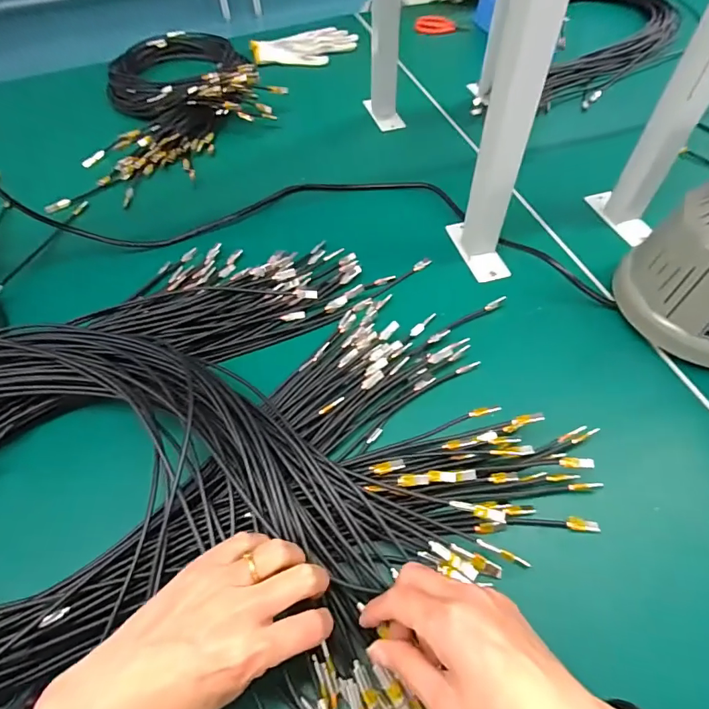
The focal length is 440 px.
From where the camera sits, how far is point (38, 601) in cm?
28.5

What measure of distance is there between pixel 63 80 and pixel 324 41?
2.846ft

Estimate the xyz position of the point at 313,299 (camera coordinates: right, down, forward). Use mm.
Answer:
(-44, -58, 466)

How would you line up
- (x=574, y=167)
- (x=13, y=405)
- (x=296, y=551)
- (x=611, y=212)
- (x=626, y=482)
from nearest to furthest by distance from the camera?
(x=296, y=551), (x=626, y=482), (x=13, y=405), (x=611, y=212), (x=574, y=167)

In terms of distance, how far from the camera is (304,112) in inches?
27.81

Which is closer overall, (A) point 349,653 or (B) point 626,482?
(A) point 349,653

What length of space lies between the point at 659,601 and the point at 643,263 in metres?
0.29

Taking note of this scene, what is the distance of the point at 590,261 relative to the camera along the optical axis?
0.49 meters

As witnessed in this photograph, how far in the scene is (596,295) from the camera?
454 mm

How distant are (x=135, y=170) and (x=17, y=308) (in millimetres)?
262

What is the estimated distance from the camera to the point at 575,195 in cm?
57.4

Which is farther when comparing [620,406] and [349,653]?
[620,406]

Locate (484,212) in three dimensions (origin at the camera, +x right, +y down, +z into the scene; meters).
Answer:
(0.131, -0.144, 0.443)

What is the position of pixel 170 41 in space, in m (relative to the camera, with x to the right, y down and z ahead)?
(-0.359, -0.611, 0.853)

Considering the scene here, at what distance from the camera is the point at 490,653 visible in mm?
213

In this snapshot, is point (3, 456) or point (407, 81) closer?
point (3, 456)

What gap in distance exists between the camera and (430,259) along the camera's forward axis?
1.663 feet

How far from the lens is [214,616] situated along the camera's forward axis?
9.11 inches

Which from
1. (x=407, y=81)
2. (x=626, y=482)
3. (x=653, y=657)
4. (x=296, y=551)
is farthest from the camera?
(x=407, y=81)

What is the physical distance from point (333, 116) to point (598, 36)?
593 millimetres

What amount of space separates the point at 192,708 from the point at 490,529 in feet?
0.72

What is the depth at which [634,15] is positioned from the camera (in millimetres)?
869

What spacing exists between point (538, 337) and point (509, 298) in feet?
0.17
